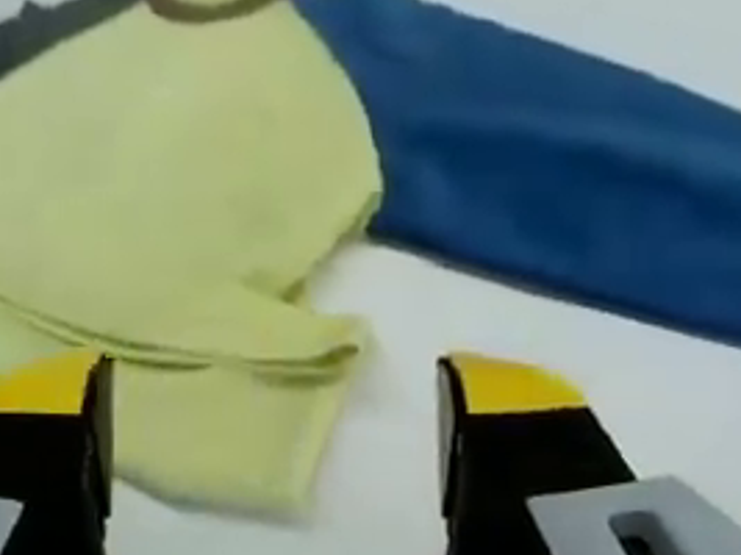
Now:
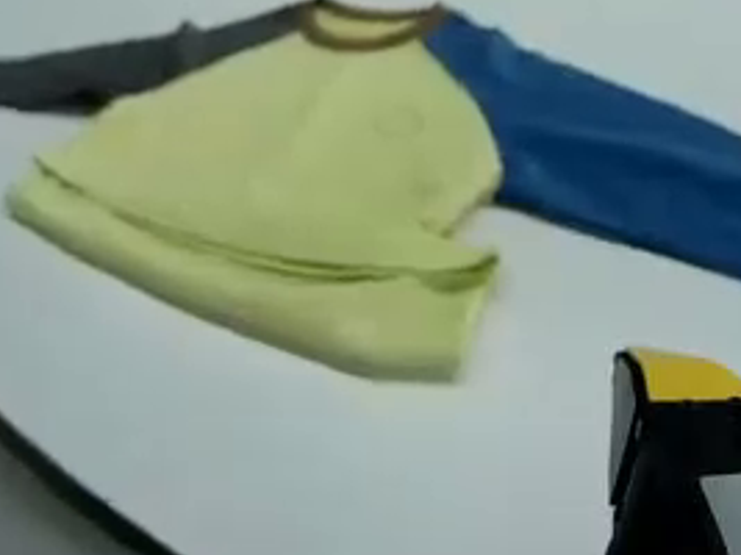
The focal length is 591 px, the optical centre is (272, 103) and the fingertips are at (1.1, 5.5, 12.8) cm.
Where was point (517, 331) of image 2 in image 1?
[395, 455]
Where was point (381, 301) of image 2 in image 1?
[194, 399]
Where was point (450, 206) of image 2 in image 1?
[302, 248]
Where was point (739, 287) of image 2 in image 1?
out of view
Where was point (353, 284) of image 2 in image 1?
[162, 372]
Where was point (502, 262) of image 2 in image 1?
[372, 344]
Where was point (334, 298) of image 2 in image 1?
[140, 391]
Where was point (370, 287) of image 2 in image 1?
[181, 377]
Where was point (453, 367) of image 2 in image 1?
[297, 508]
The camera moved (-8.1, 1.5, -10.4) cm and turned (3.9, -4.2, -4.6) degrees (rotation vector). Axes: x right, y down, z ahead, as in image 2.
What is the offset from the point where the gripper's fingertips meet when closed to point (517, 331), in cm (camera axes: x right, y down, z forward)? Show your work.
Same point in image 1: (395, 455)
Lens distortion: large, but it has little effect on this depth
Without the rotation = (395, 455) rotated by (-3.9, 4.2, 4.6) degrees = (415, 530)
Shift in y = 530 - 331 = 199 px
Pixels from centre = 530 - 103 = 427 px
Depth = (focal length × move down - pixels from centre × move ahead) / shift = (591 × 1.5 - 427 × (-10.4)) / 199 = (886.5 - (-4440.8)) / 199 = 5327.3 / 199 = 26.8 cm
Right of the camera ≈ 12.6 cm
Down from the camera ≈ 11.7 cm
From the fingertips = (right, down, depth) - fingertips = (12.6, 11.7, 26.8) - (1.1, 5.5, 12.8) = (11.5, 6.2, 14.0) cm
Between the fingers? no
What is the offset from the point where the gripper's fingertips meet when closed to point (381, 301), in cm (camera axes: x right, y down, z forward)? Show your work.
Same point in image 1: (194, 399)
Lens distortion: too large to triangulate
Depth ≈ 28.7 cm
Right of the camera ≈ 5.6 cm
Down from the camera ≈ 10.1 cm
From the fingertips = (right, down, depth) - fingertips = (5.6, 10.1, 28.7) - (1.1, 5.5, 12.8) = (4.5, 4.6, 15.9) cm
Between the fingers? no
